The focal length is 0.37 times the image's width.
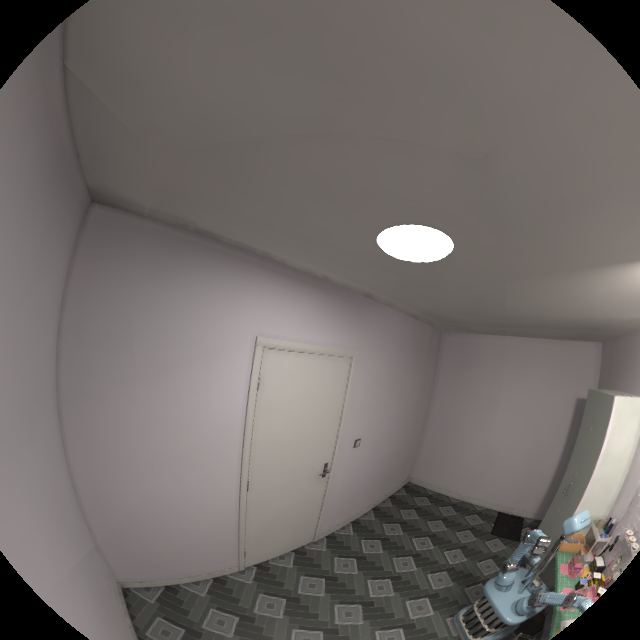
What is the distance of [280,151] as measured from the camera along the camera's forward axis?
457mm

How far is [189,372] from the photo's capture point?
1.03m

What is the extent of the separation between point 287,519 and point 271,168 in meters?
2.25

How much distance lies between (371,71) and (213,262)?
107.6 cm

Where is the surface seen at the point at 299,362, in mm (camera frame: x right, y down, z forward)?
(-131, 272, 1499)

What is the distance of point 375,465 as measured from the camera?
2.26 m

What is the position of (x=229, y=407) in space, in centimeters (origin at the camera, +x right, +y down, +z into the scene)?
(-49.6, 48.0, 117.8)

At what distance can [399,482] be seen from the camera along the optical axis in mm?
2818

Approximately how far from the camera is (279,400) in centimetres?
140.4

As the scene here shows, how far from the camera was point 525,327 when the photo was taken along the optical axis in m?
1.77

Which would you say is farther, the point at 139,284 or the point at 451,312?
the point at 451,312

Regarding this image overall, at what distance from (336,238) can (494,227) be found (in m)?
0.60

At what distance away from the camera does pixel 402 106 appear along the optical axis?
0.914 feet

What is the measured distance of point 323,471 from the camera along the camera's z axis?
169.9cm

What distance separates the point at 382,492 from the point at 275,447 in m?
2.13

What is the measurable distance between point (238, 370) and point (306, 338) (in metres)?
0.50

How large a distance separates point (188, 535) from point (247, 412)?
102.9cm

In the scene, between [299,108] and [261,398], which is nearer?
[299,108]

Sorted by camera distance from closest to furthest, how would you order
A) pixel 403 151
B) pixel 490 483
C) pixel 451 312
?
pixel 403 151, pixel 451 312, pixel 490 483

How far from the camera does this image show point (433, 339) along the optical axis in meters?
3.05

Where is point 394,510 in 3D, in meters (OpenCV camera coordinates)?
(0.970, 2.481, 2.290)

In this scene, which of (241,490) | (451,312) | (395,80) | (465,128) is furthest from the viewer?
(451,312)

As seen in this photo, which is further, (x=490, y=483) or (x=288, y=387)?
(x=490, y=483)
